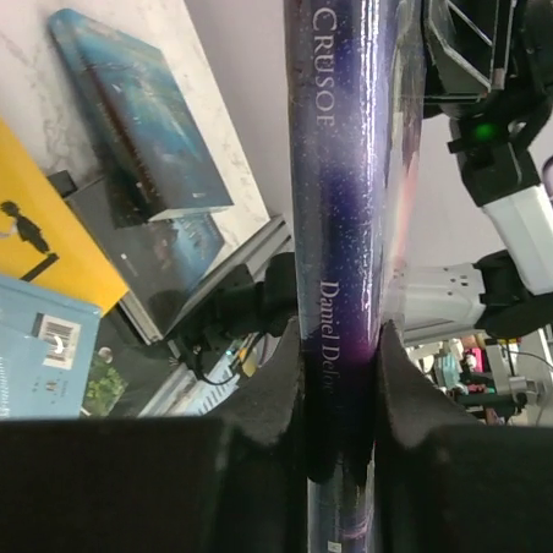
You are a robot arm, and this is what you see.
Q: Estimate depth: the yellow book located at column 12, row 225. (Unit: mm) Digits only.
A: 325
Q: Tell me how long the dark blue book located at column 135, row 107 is, end to end. (Unit: mm) Digits only.
A: 218
Q: What's the as-the-crow-flies distance from the light blue book located at column 20, row 338 to the purple-blue book located at column 355, row 51, in mm? Digits only.
A: 320
Q: From the yellow book located at column 12, row 225, how far is the dark blue book located at column 135, row 107, in mm? Digits only.
A: 211
